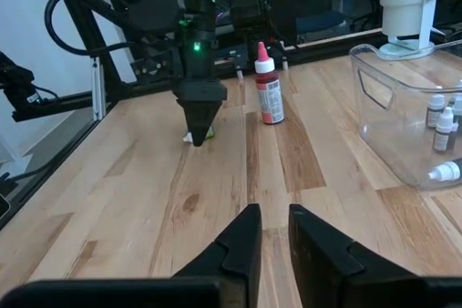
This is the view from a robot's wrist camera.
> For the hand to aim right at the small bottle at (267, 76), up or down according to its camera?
up
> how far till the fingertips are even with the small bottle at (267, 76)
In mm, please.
349
